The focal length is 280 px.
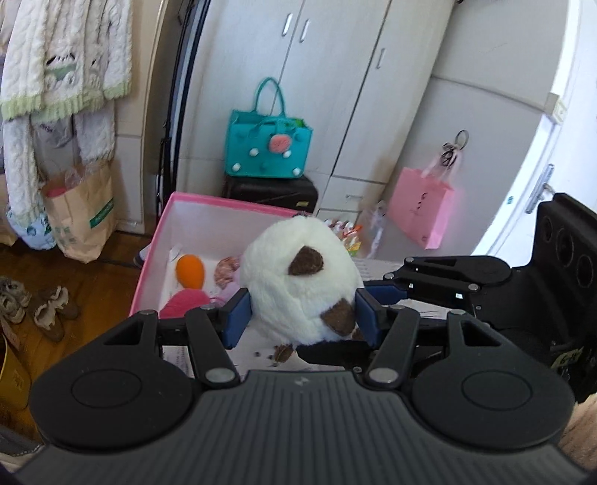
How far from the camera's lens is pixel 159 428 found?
37mm

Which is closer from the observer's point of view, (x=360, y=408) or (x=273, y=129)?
(x=360, y=408)

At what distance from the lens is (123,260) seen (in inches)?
43.54

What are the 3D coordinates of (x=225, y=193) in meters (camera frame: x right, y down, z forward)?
(-0.269, -0.131, 0.978)

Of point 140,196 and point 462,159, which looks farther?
point 140,196

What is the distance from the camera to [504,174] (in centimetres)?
76.2

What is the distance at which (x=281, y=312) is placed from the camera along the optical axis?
0.441 ft

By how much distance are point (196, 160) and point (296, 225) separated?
1.013 meters

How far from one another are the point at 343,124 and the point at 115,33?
99.9 centimetres

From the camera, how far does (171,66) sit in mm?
992

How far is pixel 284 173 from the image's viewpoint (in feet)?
3.307

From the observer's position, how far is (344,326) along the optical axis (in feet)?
0.434

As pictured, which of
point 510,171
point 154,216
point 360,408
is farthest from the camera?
point 154,216

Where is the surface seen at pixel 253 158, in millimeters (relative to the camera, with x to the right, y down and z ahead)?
(-162, -246, 927)

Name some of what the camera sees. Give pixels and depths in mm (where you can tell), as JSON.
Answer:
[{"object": "teal bag", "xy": [267, 151], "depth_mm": 929}, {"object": "hanging cardigan", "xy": [63, 56]}, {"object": "white plush toy", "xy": [299, 284], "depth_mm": 134}, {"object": "pink box", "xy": [194, 200], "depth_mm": 343}]

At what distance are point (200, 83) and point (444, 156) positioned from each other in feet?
3.249

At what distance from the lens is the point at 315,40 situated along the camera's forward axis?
88.3 cm

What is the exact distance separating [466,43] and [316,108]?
78.9cm
